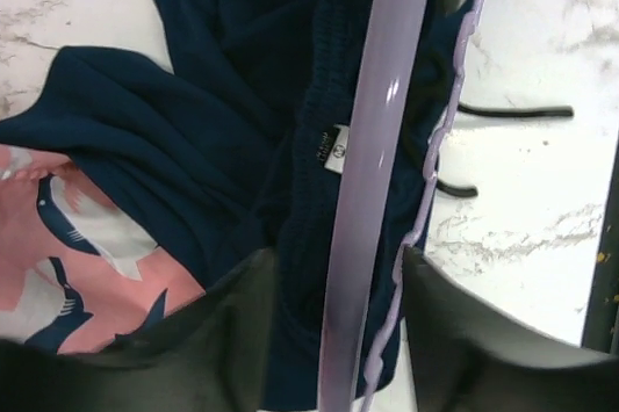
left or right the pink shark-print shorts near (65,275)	left
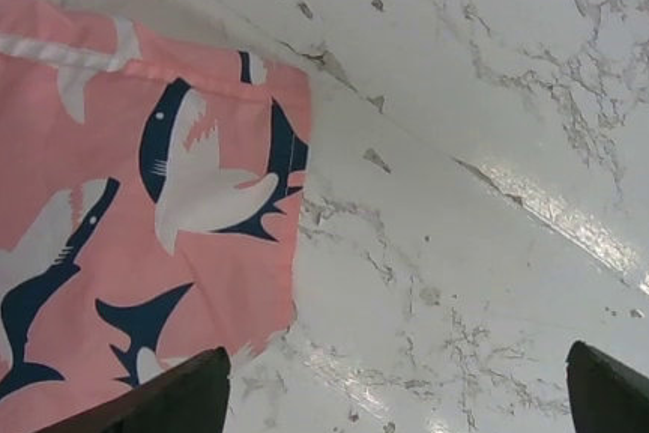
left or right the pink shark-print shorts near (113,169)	left
